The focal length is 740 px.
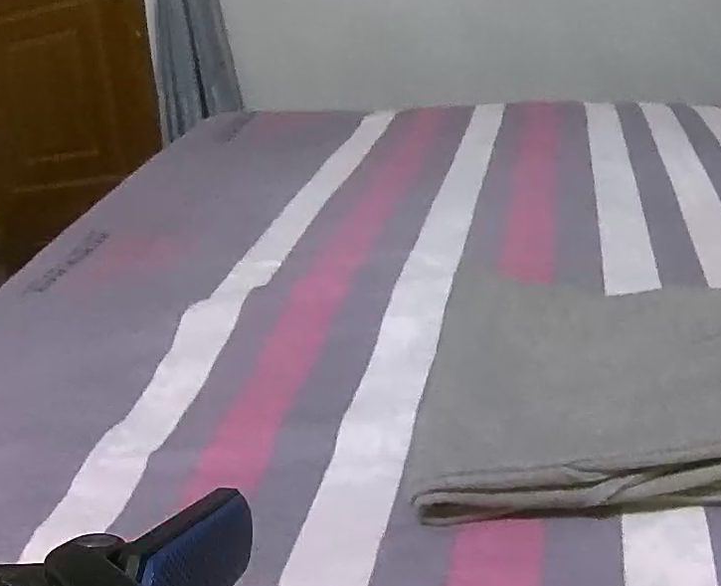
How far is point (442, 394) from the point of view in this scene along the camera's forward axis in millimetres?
527

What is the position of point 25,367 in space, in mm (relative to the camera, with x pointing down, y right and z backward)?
(70, -340, -691)

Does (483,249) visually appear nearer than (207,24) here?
Yes

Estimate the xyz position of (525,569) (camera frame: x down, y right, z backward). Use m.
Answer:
(0.160, 0.092, -0.401)

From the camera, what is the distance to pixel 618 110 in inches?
49.37

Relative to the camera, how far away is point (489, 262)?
762mm

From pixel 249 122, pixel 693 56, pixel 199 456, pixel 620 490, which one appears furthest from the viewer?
pixel 693 56

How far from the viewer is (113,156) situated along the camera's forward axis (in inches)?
90.54

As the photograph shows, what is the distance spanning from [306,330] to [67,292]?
32.8cm

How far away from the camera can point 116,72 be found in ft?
7.097

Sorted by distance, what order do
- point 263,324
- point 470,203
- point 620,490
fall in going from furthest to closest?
point 470,203 → point 263,324 → point 620,490

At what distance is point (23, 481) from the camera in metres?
0.541

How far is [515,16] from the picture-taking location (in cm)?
189.2

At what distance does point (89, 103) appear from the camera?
2.231 meters

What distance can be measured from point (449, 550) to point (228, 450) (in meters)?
0.204

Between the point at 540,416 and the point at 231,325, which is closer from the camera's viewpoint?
the point at 540,416

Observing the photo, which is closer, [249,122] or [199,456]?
[199,456]

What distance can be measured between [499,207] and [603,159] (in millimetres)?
230

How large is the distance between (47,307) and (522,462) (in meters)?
0.595

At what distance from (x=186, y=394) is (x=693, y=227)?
0.573 meters

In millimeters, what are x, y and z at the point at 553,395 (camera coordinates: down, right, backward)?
(70, 132, -494)

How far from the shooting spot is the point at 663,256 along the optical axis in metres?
0.729

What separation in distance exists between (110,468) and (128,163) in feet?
6.284
